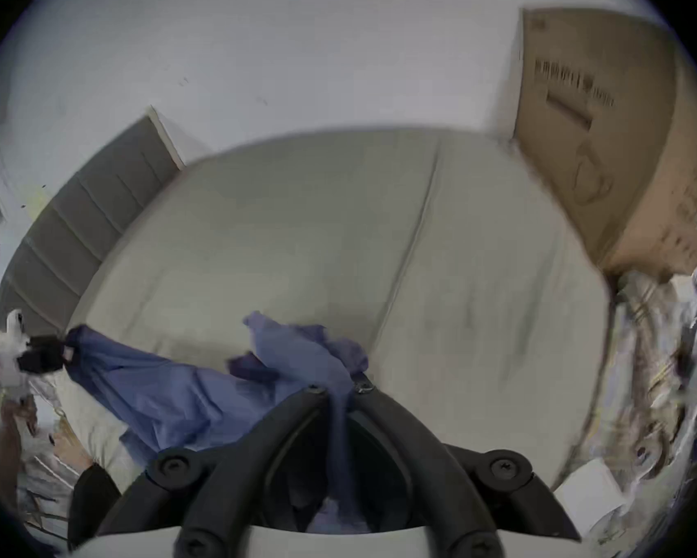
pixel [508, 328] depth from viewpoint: 261 millimeters
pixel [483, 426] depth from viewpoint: 202 millimeters
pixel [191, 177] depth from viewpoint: 768 millimeters
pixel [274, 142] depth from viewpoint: 769 millimeters
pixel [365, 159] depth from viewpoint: 553 millimeters
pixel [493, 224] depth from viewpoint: 366 millimeters
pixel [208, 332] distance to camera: 323 millimeters
